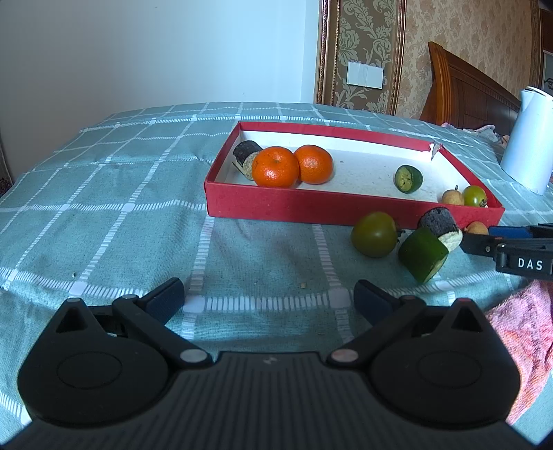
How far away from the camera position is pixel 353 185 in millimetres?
270

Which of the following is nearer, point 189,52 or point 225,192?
point 225,192

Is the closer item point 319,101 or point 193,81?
point 193,81

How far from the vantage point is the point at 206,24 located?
0.639m

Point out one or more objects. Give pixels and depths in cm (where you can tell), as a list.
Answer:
- tray (311, 204): 19.9 cm
- pink towel (518, 332)

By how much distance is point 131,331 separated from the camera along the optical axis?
75 millimetres

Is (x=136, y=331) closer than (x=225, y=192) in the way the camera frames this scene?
Yes

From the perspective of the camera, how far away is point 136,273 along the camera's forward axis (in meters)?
0.157

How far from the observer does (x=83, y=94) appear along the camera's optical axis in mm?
623

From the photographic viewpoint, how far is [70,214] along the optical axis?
0.208 metres

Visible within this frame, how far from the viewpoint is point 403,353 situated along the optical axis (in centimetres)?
5.6

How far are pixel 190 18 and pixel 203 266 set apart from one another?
2.720 ft

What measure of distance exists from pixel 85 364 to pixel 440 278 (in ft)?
0.706

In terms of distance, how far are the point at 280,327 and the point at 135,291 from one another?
94 mm

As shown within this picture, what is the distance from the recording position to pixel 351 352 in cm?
6.2

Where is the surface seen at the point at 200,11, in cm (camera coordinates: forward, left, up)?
(60.5, 22.2, 66.4)

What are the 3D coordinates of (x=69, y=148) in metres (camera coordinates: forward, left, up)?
(0.371, 0.383, 0.135)

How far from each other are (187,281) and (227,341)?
50 millimetres
